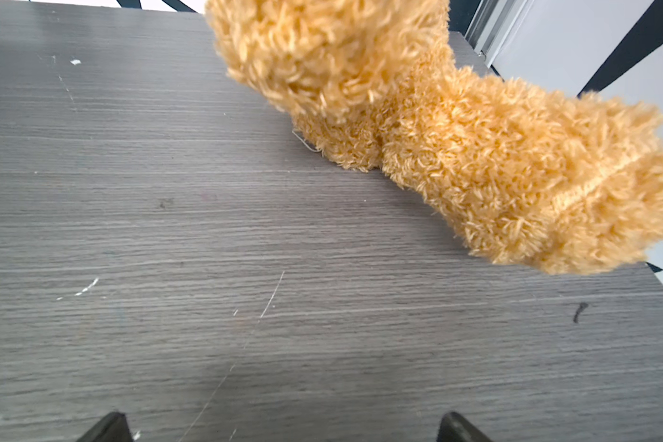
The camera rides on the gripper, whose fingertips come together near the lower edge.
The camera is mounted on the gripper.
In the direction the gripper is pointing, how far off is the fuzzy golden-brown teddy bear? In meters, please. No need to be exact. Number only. 0.06
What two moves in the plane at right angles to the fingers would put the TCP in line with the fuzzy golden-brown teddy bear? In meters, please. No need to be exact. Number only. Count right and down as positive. [0.10, -0.06]
